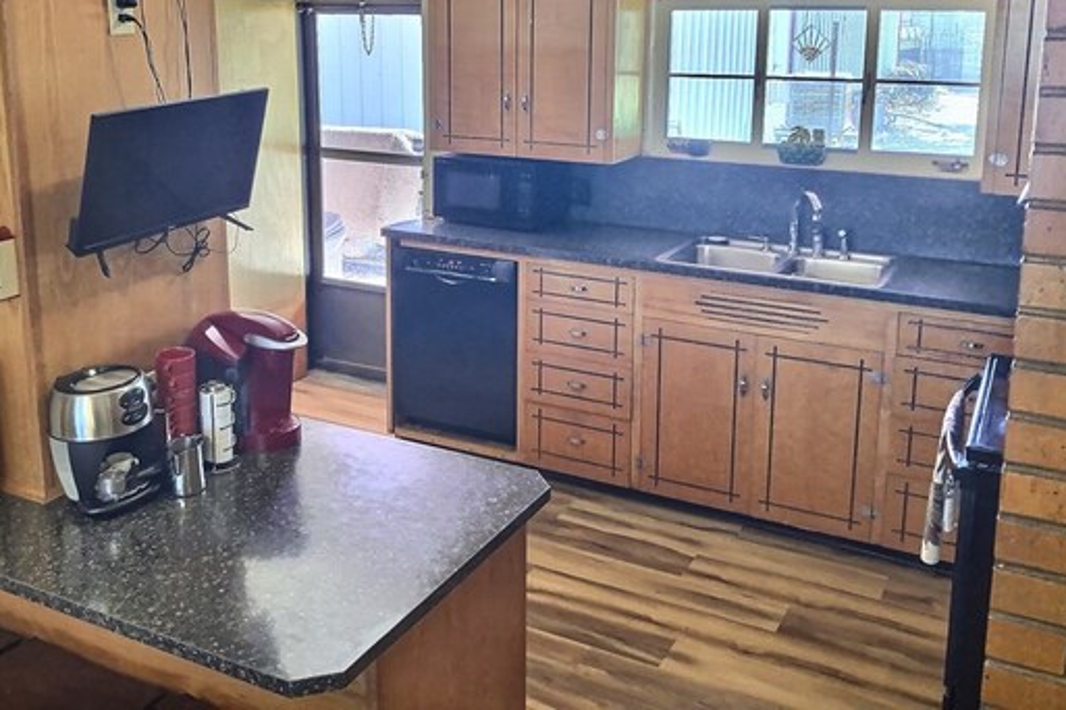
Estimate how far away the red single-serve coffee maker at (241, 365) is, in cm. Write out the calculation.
Endpoints: (246, 310), (246, 453)
Physical size ~ 34.2 cm
Apparent size = 453 - 310 = 143 px
Focal length ~ 1080 px
Distance = focal length * physical size / apparent size = 1080 * 34.2 / 143 = 258.3 cm
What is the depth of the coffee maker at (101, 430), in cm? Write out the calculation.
Endpoints: (107, 364), (107, 513)
Physical size ~ 31.7 cm
Apparent size = 513 - 364 = 149 px
Distance = focal length * physical size / apparent size = 1080 * 31.7 / 149 = 229.8 cm
